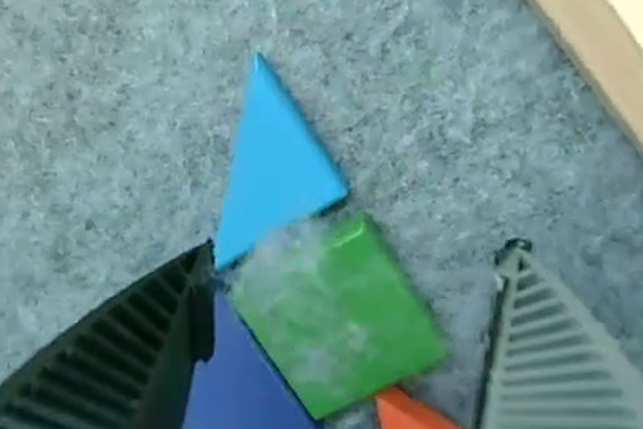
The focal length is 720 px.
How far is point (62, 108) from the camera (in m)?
0.157
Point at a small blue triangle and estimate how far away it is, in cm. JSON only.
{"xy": [284, 180], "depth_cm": 14.6}
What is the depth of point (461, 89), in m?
0.145
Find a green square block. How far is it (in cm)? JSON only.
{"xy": [331, 307], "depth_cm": 15.1}
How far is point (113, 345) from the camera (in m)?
0.101
